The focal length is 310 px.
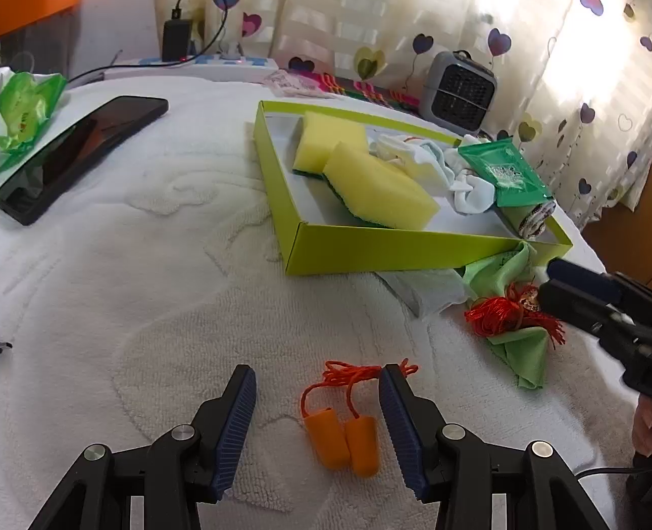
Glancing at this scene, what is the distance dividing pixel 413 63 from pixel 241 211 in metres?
0.506

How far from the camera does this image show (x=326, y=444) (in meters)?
0.102

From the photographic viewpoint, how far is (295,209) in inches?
5.34

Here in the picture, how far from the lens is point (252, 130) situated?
0.823ft

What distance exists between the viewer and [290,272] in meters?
0.153

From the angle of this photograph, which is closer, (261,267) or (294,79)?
(261,267)

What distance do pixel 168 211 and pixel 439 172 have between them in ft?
0.551

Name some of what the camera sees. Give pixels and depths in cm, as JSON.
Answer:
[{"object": "white-toweled tabletop", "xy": [114, 277], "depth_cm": 12.9}]

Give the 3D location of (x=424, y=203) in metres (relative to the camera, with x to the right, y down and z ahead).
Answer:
(0.057, -0.036, 0.172)

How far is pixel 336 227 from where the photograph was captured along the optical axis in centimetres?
13.5

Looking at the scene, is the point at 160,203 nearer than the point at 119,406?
No

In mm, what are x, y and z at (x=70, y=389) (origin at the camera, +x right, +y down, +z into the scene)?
(-106, 49, 89)

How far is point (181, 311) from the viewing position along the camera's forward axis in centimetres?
13.0

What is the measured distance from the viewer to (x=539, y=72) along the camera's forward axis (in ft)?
1.426

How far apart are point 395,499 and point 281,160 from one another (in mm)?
221

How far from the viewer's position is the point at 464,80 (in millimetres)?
392

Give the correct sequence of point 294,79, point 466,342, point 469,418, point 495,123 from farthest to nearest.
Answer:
point 495,123 → point 294,79 → point 466,342 → point 469,418

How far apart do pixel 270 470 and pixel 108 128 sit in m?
0.260
